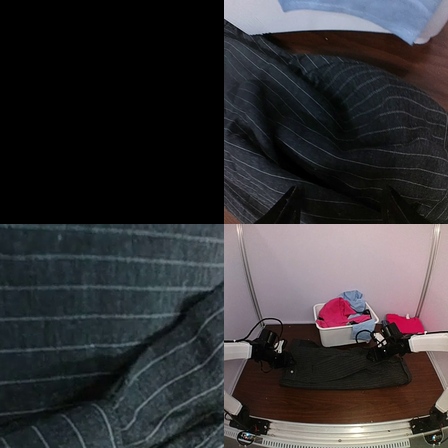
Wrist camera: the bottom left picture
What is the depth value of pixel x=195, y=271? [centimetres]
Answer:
15.7 cm
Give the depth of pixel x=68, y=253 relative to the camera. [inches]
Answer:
5.2 in
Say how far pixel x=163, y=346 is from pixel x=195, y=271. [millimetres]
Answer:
36 mm
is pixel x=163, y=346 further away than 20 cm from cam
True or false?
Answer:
false
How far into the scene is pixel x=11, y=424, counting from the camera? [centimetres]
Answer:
13.7 cm
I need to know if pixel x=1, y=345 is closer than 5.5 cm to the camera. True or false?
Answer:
false
